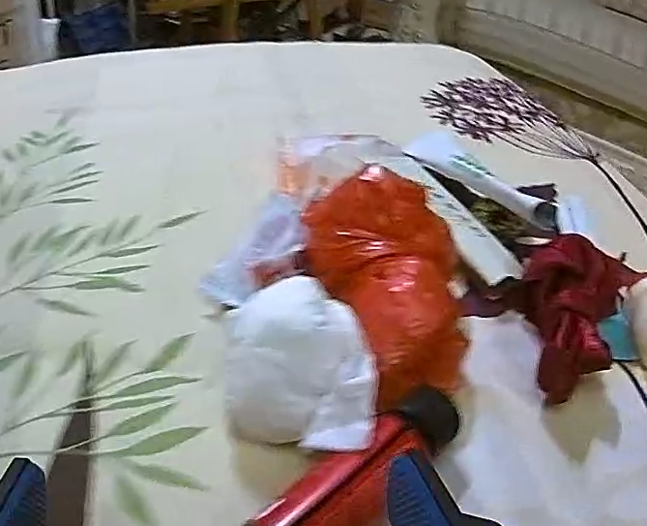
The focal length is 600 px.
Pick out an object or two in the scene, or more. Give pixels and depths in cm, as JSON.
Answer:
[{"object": "red tube", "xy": [344, 490], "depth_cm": 13.6}, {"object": "white crumpled wad", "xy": [291, 364], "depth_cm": 15.4}, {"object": "dark red wrapper", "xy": [576, 306], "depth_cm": 19.6}, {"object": "orange plastic bag", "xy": [393, 277], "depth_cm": 18.8}]

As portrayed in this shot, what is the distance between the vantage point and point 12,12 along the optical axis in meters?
0.902

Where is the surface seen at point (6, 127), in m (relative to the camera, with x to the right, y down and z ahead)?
(-0.192, -0.088, 0.323)

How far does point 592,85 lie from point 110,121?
143.8cm

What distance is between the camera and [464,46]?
1580mm

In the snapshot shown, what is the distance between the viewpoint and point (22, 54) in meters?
0.959

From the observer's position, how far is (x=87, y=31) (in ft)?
4.310

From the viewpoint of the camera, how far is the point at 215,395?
180mm

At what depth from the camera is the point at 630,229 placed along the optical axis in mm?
284

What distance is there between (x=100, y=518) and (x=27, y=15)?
1.067 m

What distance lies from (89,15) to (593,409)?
1451 millimetres

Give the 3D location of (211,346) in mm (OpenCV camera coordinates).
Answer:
(-38, 28, 196)

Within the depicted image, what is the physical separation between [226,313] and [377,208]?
6.5 centimetres

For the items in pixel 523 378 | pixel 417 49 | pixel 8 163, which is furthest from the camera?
pixel 417 49

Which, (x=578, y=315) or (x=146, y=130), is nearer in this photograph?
(x=578, y=315)

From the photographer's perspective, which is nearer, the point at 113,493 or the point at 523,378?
the point at 113,493

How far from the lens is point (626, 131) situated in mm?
1461

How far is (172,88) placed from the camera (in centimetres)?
37.4
